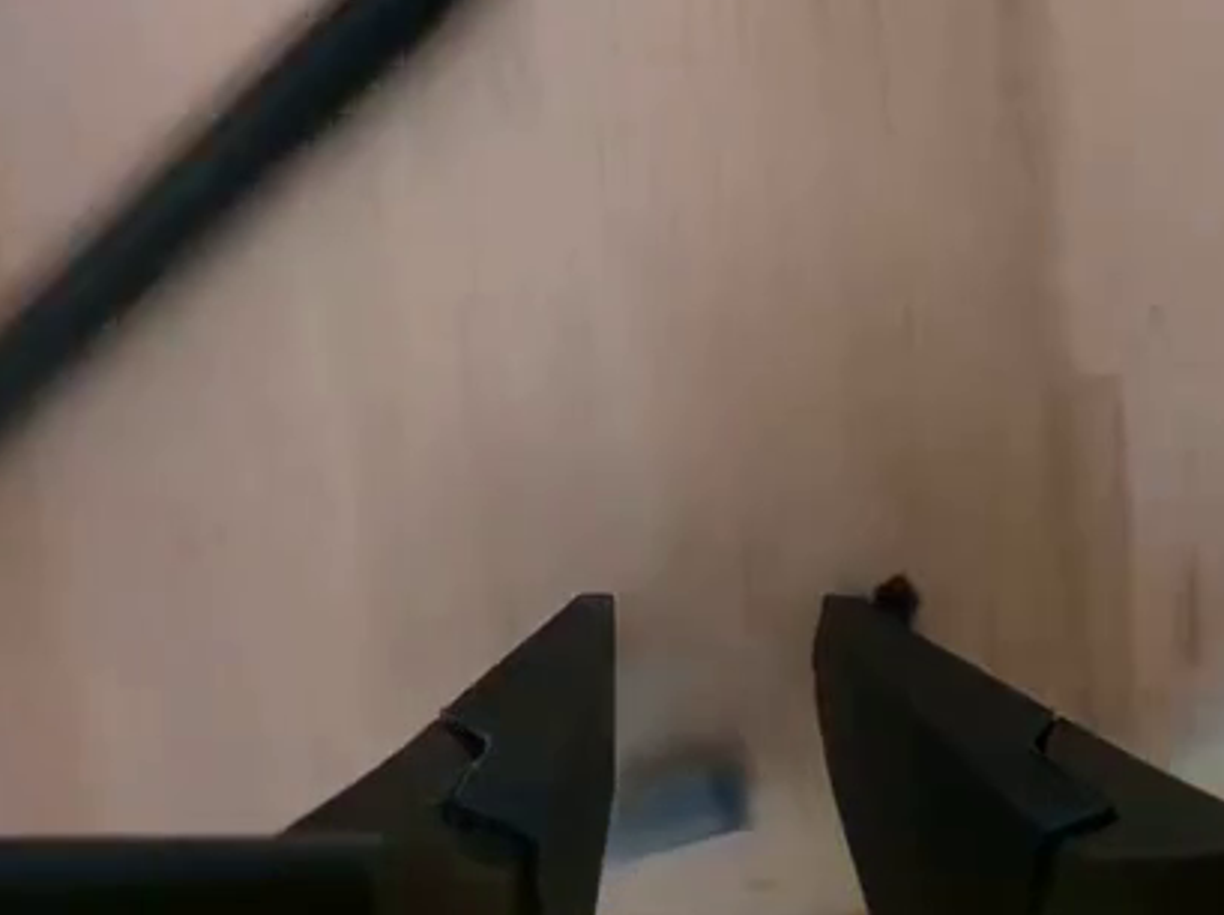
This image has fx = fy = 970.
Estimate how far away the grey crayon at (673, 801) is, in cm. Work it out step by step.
Real span ≈ 1.0 cm
Opposite edges: (660, 754), (686, 843)
Span in the image = sqrt((686 - 660)^2 + (843 - 754)^2) = 93 px
Distance = focal length * real span / span in the image = 970 * 1.0 / 93 = 10.4 cm
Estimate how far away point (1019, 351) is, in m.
0.100
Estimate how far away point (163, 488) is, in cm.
11.5
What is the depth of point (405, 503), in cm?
11.1
